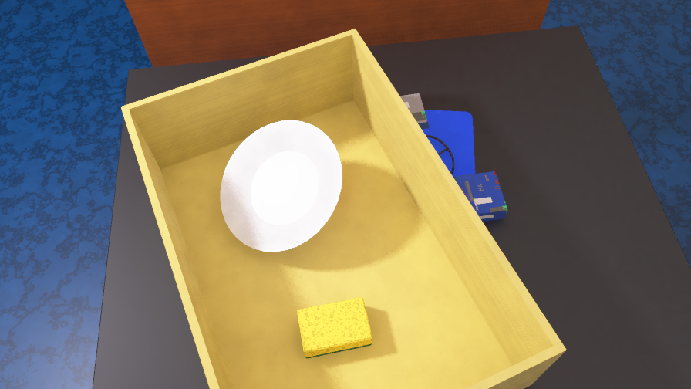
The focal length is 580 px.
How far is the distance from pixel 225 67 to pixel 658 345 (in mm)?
906

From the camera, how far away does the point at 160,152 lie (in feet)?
3.299

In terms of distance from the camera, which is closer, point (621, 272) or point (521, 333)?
point (521, 333)

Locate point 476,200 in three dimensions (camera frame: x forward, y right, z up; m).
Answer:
(0.961, 0.217, -0.010)

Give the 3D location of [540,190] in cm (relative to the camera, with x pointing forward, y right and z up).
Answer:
(100.4, 33.6, 0.7)

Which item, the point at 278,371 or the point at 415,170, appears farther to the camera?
the point at 415,170

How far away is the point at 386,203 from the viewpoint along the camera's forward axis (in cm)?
99.4

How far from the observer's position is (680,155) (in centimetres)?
193.4

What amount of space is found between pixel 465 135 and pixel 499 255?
1.203 ft

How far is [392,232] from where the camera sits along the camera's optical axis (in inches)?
37.96

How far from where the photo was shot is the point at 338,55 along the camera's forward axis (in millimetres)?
1001

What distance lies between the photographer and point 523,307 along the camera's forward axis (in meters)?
0.734

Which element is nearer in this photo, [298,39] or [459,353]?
[459,353]

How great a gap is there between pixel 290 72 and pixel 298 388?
19.96 inches

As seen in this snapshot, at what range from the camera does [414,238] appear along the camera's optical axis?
0.958m

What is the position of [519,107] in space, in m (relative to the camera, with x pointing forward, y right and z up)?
(1.101, 0.329, 0.164)

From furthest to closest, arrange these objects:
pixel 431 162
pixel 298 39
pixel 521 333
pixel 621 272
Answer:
pixel 298 39 → pixel 621 272 → pixel 431 162 → pixel 521 333

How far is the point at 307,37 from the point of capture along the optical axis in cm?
137.8

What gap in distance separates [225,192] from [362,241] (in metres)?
0.243

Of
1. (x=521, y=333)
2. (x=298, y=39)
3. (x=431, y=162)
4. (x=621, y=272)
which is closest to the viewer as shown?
(x=521, y=333)

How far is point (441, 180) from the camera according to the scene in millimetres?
838

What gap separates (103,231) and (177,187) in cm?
94.5

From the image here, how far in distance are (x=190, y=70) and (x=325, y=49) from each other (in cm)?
33.9
